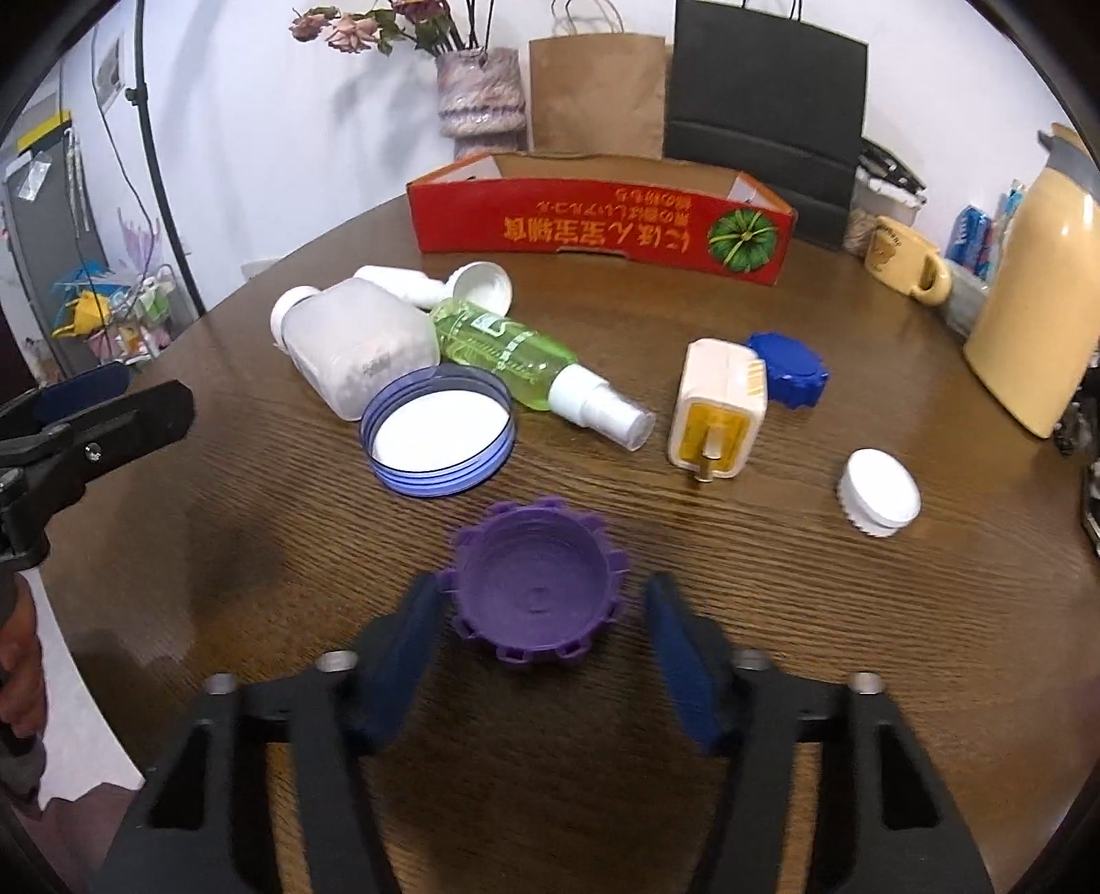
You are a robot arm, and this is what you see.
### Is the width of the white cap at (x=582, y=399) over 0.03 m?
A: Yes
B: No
B

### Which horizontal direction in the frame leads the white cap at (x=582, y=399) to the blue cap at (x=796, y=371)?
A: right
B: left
A

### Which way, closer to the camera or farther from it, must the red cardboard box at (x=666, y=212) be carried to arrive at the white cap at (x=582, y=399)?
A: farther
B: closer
B

